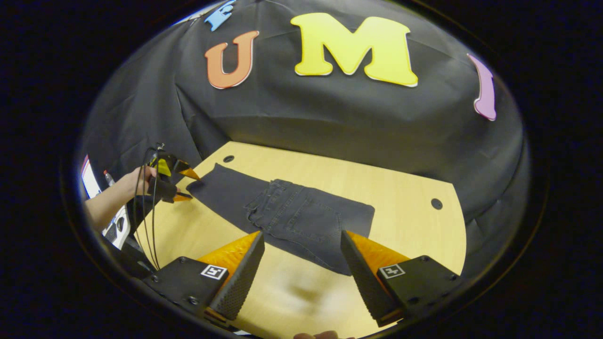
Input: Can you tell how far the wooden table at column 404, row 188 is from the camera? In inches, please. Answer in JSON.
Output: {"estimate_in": 17.1}
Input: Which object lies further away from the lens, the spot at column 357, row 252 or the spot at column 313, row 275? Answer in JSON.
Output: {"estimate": "spot at column 313, row 275"}
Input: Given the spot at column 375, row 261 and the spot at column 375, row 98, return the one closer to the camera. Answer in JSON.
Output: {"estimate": "spot at column 375, row 261"}
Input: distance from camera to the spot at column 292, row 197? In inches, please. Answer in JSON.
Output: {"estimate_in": 15.2}
